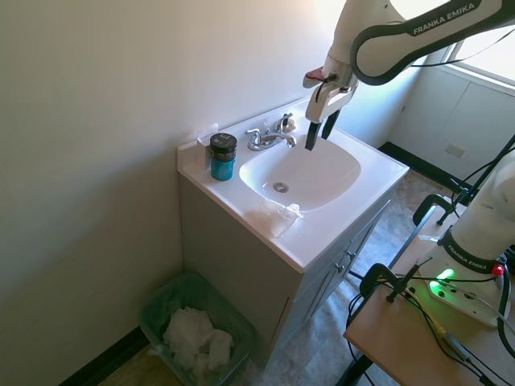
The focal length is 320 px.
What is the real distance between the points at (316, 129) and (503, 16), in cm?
37.8
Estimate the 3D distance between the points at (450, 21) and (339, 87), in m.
0.25
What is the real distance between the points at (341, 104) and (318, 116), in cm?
12.8
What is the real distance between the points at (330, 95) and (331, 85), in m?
0.03
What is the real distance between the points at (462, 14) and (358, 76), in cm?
17.3
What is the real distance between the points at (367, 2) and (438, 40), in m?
0.17
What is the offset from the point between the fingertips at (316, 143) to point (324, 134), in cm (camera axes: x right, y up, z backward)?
2.5, 2.7, -1.9
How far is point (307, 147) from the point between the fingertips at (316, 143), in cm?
4.9
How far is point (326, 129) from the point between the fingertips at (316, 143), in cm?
4.9
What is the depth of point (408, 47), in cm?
51.6
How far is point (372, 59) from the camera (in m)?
0.54
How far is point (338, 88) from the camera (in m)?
0.70
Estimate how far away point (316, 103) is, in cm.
67.6
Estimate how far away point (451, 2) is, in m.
0.47
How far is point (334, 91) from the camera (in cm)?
68.3
